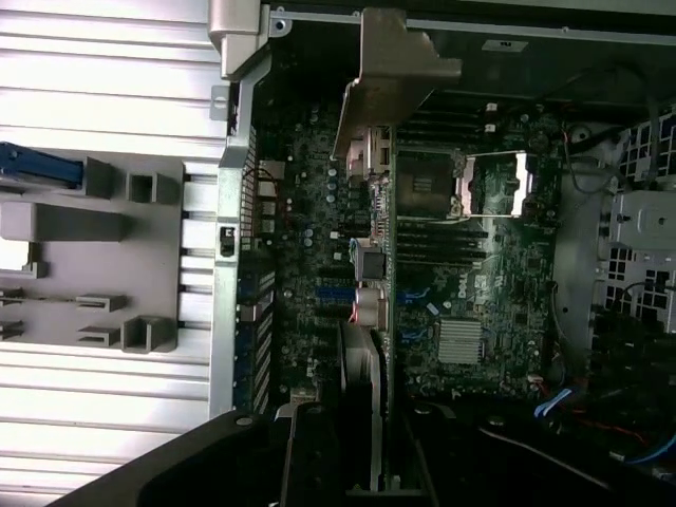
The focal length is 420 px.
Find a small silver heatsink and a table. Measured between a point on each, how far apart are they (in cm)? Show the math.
Small silver heatsink: pixel (459, 341), depth: about 42.6 cm
Table: pixel (105, 63), depth: about 43.7 cm
Offset across the image: about 47.4 cm
Depth offset = 43.7 - 42.6 = 1.1 cm
Total distance = sqrt(offset across the image^2 + depth offset^2) = sqrt(47.4^2 + 1.1^2) = 47.4 cm
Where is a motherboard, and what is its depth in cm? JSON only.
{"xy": [306, 232], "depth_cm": 42.0}
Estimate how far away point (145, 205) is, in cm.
44.1
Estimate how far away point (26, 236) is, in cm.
30.2
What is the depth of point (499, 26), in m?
0.272
